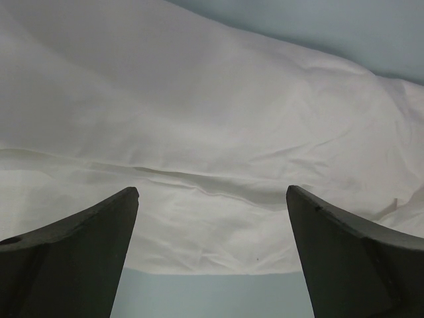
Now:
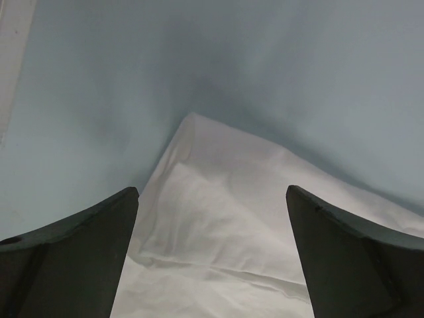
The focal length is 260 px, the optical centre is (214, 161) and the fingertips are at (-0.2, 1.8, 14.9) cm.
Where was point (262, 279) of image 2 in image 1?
[167, 176]
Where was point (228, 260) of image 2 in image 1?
[109, 152]
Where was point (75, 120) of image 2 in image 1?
out of view
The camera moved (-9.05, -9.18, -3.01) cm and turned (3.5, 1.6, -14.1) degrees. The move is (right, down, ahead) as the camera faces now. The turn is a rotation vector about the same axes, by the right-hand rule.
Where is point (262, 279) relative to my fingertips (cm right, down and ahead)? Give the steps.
In image 1: (167, 176)
Lens distortion: small
Corrected for the turn = (167, 176) rotated by (-3.5, -1.6, 14.1) degrees = (155, 179)
Disparity in x = 155 - 262 = -107 px
Pixels from centre = 155 - 214 = -59 px
Depth = (focal length × move right - pixels from centre × move ahead) / disparity = (260 × (-9.05) - (-59) × (-3.01)) / (-107) = (-2353 - 177.59) / (-107) = -2530.59 / (-107) = 23.7 cm
Right of the camera ≈ 4.4 cm
Down from the camera ≈ 10.9 cm
Offset = (right, down, depth) - fingertips = (4.4, 10.9, 23.7) - (-0.2, 1.8, 14.9) = (4.6, 9.1, 8.8) cm
Between the fingers? no
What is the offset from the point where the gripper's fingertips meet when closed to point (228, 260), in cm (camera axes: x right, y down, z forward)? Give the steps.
In image 1: (109, 152)
Lens distortion: small
Corrected for the turn = (109, 152) rotated by (-3.5, -1.6, 14.1) degrees = (104, 141)
Disparity in x = 104 - 228 = -124 px
Pixels from centre = 104 - 214 = -110 px
Depth = (focal length × move right - pixels from centre × move ahead) / disparity = (260 × (-9.05) - (-110) × (-3.01)) / (-124) = (-2353 - 331.1) / (-124) = -2684.1 / (-124) = 21.6 cm
Right of the camera = (x - centre x) × depth / focal length = (228 - 214) × 21.6 / 260 = 1.2 cm
Down from the camera = (y - centre y) × depth / focal length = (260 - 161) × 21.6 / 260 = 8.2 cm
Offset = (right, down, depth) - fingertips = (1.2, 8.2, 21.6) - (-0.2, 1.8, 14.9) = (1.4, 6.4, 6.7) cm
Between the fingers? no
